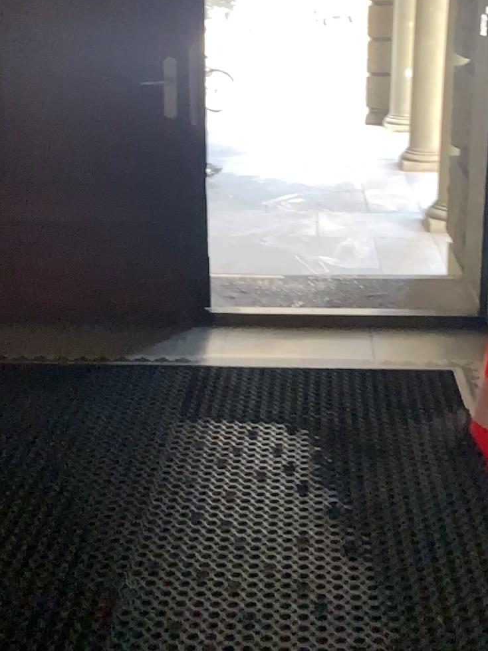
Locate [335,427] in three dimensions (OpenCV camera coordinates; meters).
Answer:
(0.30, 0.33, 3.52)

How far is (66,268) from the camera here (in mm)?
4470

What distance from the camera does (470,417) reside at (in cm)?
334

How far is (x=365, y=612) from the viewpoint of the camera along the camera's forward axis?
254 centimetres

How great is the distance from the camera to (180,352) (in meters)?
4.18

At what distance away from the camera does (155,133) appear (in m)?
4.27

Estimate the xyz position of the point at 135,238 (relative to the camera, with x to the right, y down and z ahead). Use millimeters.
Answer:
(-448, -362, 4408)

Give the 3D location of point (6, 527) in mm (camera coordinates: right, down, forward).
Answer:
(-638, 540, 2919)

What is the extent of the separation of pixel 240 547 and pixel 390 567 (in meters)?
0.39

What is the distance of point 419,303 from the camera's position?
4552mm

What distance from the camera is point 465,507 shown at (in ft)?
9.79

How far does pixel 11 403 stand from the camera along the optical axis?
3715mm

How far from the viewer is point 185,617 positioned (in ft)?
8.28
